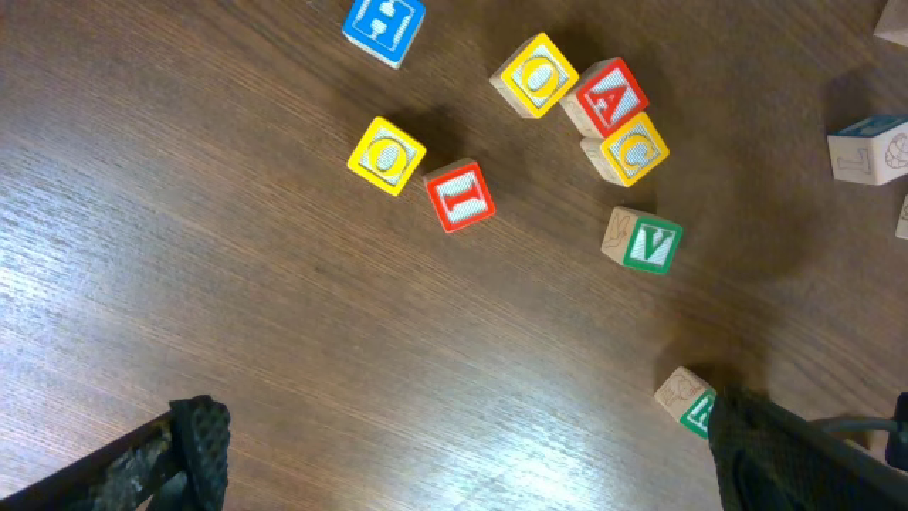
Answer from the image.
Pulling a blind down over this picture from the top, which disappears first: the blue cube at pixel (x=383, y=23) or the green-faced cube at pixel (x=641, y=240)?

the blue cube

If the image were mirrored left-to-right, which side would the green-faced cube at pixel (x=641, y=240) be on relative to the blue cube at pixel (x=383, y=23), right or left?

left

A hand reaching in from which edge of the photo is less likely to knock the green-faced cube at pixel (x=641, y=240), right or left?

left

